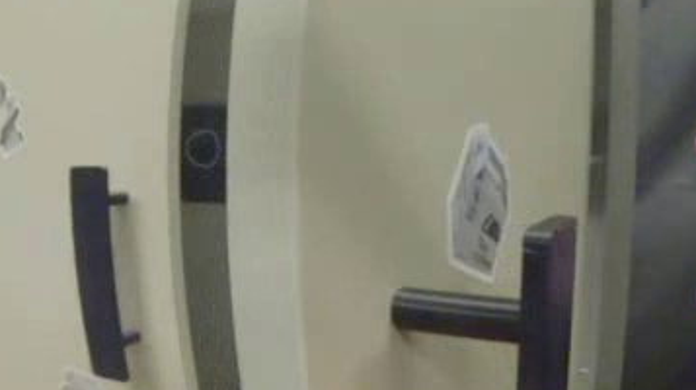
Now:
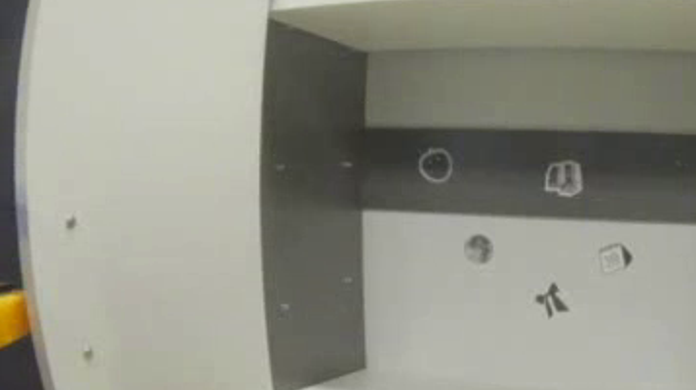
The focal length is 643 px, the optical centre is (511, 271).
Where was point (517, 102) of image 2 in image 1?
hidden
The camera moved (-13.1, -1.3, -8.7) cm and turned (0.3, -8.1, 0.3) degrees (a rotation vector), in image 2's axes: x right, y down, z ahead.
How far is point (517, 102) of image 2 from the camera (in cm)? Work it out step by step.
In image 1: hidden, so can't triangulate
Depth by eye: about 61.9 cm
